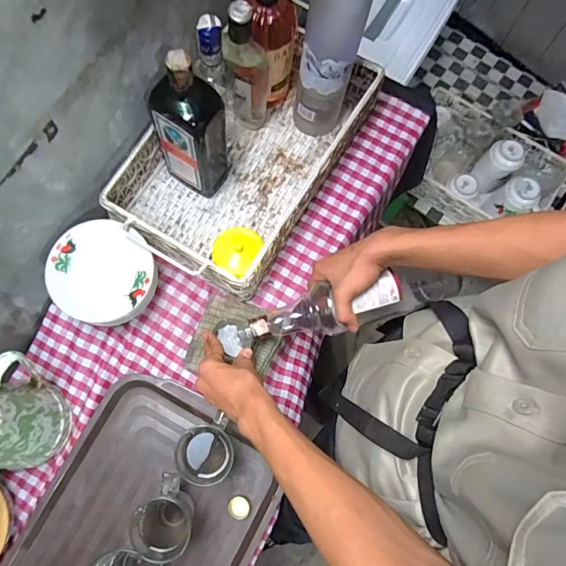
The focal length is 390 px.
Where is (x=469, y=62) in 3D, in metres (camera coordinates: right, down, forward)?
(0.510, -0.602, 1.251)

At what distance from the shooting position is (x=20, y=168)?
451 millimetres

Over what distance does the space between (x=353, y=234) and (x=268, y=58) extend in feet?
0.943

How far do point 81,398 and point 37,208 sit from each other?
28.7cm

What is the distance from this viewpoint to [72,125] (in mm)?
496

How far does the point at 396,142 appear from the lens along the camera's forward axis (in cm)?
72.2

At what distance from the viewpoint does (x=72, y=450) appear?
0.544m

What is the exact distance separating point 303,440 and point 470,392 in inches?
5.99

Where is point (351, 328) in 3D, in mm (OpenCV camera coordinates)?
(84, 61, 508)

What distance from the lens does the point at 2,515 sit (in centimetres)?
48.3

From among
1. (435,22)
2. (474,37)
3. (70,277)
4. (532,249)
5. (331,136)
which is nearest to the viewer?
(532,249)

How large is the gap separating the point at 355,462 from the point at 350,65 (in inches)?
20.57

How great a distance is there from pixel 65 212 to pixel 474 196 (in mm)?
907

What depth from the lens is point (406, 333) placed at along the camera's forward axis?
498 mm

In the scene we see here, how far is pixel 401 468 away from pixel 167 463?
0.350 metres

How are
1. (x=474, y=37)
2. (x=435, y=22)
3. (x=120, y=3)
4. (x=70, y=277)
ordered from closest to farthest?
(x=120, y=3), (x=70, y=277), (x=435, y=22), (x=474, y=37)

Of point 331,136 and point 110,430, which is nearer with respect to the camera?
point 110,430

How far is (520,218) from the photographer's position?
430mm

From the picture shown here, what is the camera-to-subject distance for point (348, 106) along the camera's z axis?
74.3 cm

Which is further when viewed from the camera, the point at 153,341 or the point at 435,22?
the point at 435,22

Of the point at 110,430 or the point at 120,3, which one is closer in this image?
the point at 120,3

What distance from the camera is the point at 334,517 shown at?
298mm

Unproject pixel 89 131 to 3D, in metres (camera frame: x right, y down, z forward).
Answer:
(-0.260, -0.199, 0.531)
